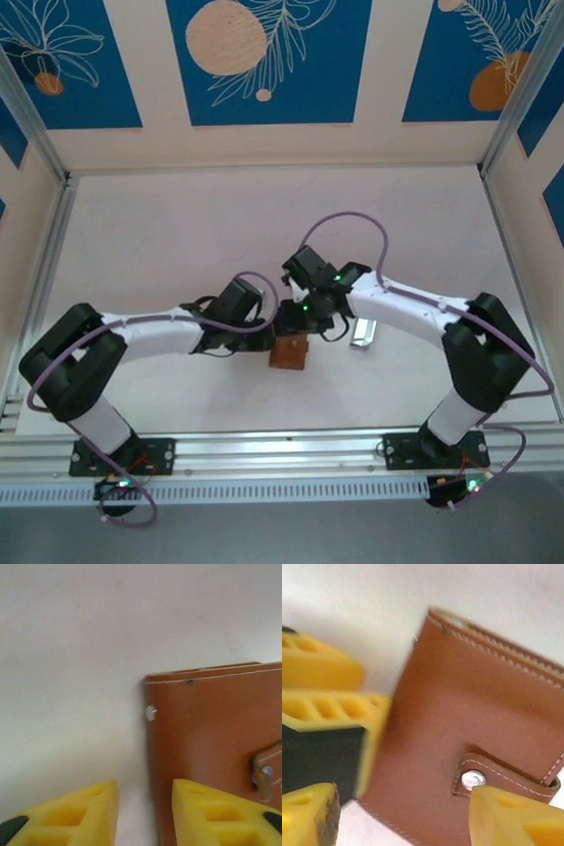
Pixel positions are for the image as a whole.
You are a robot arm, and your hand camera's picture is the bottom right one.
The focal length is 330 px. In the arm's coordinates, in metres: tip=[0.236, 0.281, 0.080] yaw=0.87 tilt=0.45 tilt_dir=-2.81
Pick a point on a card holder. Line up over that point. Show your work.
Card holder: at (485, 708)
Where the gripper would land: (450, 735)
Offset right in the image ≈ 0.014 m
Offset up in the image ≈ 0.014 m
Image right, in the arm's axes = (cos(yaw), sin(yaw)) = (cos(0.87), sin(0.87)) = (0.645, 0.764)
Image up, in the arm's axes = (-sin(yaw), cos(yaw)) = (-0.764, 0.645)
Move = offset right × image right + offset up × image up = 0.014 × (0.645, 0.764) + 0.014 × (-0.764, 0.645) = (-0.002, 0.020) m
Target = tip + move = (0.236, 0.281) + (-0.002, 0.020) = (0.234, 0.301) m
Length of the move = √((-0.002)² + 0.020²) = 0.02010 m
Lined up to begin with (within 0.02 m)? 0.02010 ≥ 0.02, so no
